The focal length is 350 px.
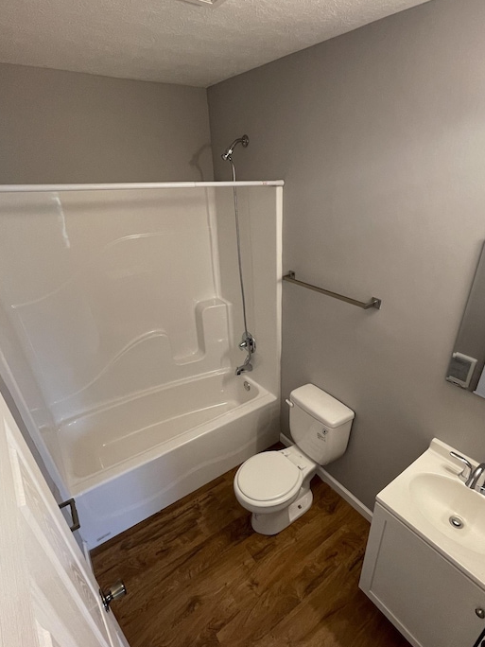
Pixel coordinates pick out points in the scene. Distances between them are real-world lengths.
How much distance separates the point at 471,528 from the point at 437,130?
4.77ft

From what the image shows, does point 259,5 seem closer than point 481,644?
No

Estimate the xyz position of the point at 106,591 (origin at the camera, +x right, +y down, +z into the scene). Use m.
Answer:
(-0.37, 0.74, 0.94)

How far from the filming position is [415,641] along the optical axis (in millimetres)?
1275

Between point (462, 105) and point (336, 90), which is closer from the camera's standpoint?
point (462, 105)

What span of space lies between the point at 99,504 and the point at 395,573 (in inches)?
56.4

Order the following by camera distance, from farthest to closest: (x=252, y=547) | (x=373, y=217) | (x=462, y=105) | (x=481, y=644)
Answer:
(x=252, y=547) > (x=373, y=217) > (x=462, y=105) > (x=481, y=644)

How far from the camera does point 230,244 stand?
241 centimetres

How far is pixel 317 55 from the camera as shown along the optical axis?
1486 millimetres

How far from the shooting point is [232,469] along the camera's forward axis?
228 cm

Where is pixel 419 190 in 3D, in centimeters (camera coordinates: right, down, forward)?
(65, -48, 127)

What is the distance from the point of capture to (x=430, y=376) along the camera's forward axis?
1.38 metres

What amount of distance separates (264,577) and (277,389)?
1.07 m

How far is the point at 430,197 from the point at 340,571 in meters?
1.76

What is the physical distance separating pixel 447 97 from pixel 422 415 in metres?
1.18

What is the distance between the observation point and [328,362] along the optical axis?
187 centimetres

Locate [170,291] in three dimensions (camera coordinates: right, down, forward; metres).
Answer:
(-0.50, -0.21, 2.54)

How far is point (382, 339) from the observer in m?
1.54

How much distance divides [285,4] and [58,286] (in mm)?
1769

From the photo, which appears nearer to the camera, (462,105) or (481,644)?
(481,644)

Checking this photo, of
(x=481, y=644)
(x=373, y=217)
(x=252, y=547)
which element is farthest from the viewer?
(x=252, y=547)

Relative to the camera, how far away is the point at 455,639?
111cm

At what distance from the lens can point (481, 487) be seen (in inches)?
47.9
